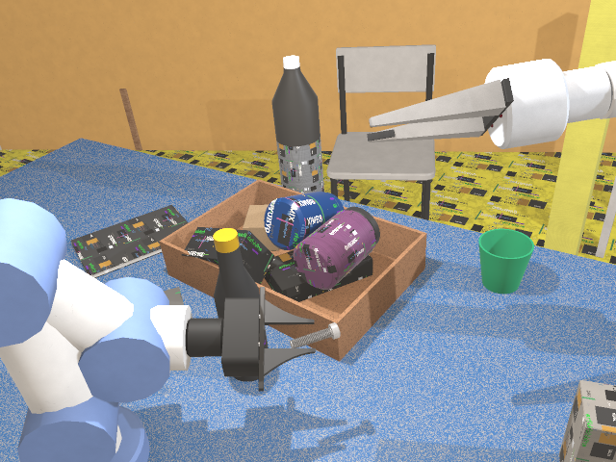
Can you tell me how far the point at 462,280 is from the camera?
0.934 meters

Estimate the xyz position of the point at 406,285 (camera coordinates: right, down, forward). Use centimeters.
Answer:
(16.4, 9.0, 92.3)

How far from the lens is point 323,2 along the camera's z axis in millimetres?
3011

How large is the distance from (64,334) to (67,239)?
25.22 inches

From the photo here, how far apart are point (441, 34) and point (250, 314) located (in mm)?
2742

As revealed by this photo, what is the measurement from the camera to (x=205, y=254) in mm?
904

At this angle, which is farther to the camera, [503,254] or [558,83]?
[503,254]

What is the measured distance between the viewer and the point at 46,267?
19.92 inches

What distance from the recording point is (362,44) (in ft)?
10.174

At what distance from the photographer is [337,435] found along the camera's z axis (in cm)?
70.0

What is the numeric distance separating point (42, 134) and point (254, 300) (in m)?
3.683

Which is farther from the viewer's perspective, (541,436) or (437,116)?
(541,436)

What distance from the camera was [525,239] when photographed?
891 millimetres

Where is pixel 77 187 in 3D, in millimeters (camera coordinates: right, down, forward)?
(-553, -105, 1332)

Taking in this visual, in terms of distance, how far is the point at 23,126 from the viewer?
3794mm

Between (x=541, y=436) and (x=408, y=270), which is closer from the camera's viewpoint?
(x=541, y=436)

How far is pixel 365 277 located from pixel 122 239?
1.625ft

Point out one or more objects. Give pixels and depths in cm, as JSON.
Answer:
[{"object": "jar", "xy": [298, 217], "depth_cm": 88.5}]
